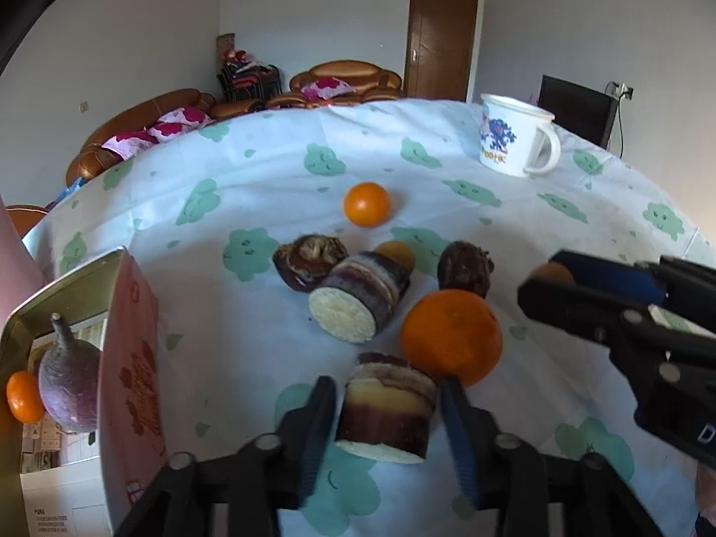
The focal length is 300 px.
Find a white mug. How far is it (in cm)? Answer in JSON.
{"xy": [515, 129], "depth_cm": 29.3}
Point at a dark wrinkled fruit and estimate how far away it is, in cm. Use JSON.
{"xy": [466, 267], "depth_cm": 15.4}
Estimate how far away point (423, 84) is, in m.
3.255
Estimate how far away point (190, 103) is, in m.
2.119
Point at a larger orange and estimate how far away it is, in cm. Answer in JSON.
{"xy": [452, 330], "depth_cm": 12.4}
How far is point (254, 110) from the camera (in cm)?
256.1
